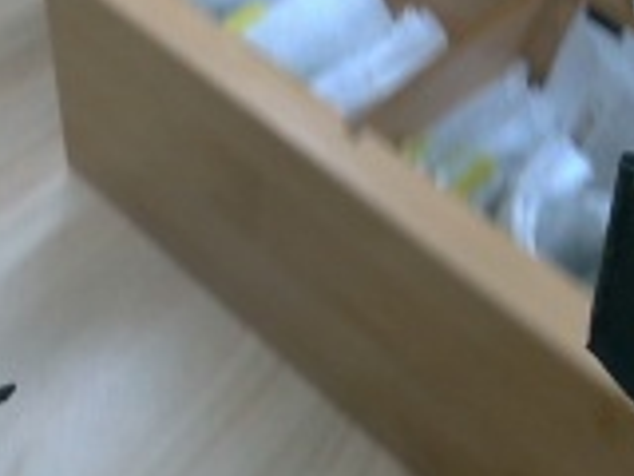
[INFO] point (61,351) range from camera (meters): 0.21
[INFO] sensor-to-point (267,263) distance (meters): 0.19
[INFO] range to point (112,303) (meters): 0.21
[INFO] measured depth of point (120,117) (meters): 0.20
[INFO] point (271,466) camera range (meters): 0.20
